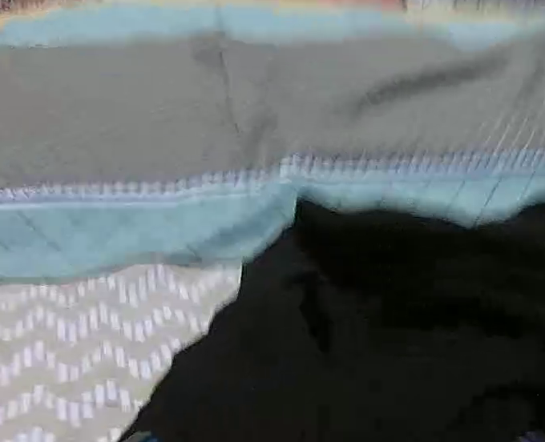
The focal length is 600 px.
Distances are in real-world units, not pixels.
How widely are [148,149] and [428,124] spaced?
24.6 centimetres

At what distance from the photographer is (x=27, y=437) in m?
0.259

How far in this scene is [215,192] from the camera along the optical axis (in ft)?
1.465

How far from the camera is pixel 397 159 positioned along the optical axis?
1.601ft

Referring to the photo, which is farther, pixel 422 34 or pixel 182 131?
pixel 422 34

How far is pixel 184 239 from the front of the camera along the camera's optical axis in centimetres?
41.6

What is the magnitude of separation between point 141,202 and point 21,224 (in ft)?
0.303

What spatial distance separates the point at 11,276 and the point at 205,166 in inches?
6.76

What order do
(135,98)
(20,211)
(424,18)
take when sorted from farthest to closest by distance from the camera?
(424,18) > (135,98) > (20,211)

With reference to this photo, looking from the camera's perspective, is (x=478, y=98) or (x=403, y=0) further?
(x=403, y=0)

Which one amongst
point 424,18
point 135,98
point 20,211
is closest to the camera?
point 20,211

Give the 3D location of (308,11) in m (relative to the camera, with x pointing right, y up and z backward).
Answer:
(0.036, 0.239, -0.643)

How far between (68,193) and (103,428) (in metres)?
0.217

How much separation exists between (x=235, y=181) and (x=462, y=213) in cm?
18.1

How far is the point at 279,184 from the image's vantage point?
1.496 feet

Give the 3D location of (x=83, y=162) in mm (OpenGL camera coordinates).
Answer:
(-152, 50, -458)

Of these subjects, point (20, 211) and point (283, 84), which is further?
point (283, 84)

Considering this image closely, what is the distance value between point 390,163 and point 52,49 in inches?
14.33

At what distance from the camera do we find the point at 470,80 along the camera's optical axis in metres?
0.562

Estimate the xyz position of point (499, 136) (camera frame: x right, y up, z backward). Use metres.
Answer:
(0.207, 0.082, -0.515)

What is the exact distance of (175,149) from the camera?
0.478 metres

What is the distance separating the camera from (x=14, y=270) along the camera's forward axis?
0.390 m

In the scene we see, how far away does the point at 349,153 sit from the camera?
0.489m
